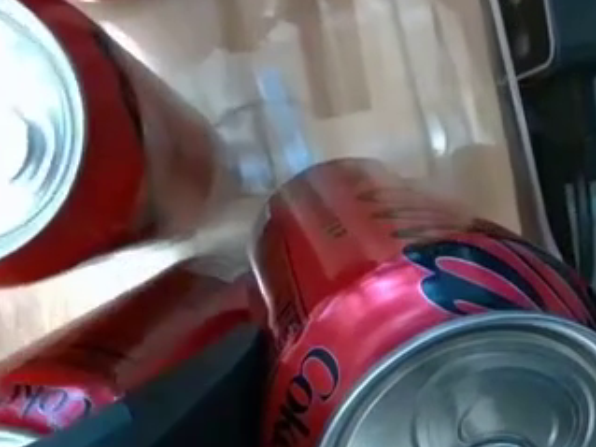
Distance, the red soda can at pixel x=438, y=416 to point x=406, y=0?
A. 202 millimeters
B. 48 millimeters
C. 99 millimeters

A

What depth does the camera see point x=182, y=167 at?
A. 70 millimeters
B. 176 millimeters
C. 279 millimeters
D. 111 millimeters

B

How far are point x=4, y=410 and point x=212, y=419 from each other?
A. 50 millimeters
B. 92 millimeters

A

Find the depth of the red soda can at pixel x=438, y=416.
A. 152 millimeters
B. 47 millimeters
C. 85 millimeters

C

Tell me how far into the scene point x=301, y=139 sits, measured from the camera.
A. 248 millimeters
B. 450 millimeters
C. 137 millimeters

A

